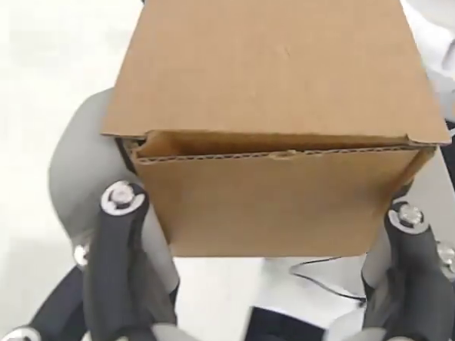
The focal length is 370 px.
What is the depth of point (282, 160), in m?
0.093
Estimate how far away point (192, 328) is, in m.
0.444
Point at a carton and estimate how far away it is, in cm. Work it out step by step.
Pixel: (273, 95)
Edge pixels: (109, 105), (438, 105)
Size in pixels = 438 - 109 = 329 px
True size ≈ 8.4 cm
Depth = focal length · true size / size in pixels = 370 · 8.4 / 329 = 9.4 cm
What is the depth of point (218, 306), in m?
0.475
